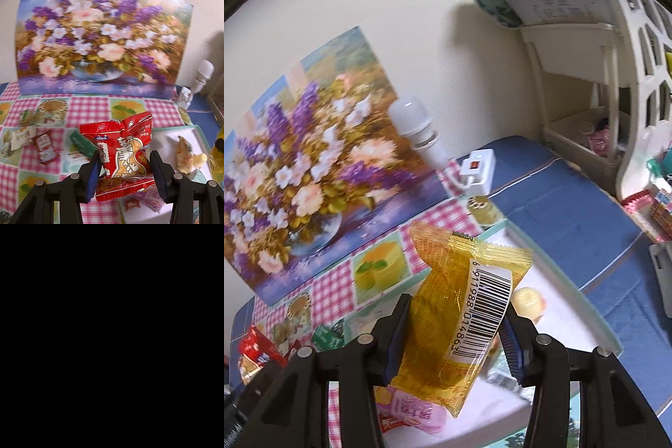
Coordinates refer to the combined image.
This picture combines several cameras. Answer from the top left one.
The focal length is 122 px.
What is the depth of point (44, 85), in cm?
33.6
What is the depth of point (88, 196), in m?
0.07
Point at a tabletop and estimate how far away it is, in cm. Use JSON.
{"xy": [90, 106], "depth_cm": 35.5}
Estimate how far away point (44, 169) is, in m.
0.22
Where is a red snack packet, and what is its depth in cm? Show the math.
Pixel: (125, 156)
Edge pixels: (114, 120), (126, 177)
Span in the image = sqrt((126 - 114)^2 + (177 - 120)^2) = 58 px
Actual span: about 5.3 cm
Depth = focal length * actual span / span in the image = 122 * 5.3 / 58 = 11.1 cm
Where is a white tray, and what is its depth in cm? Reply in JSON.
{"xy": [201, 133], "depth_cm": 33.7}
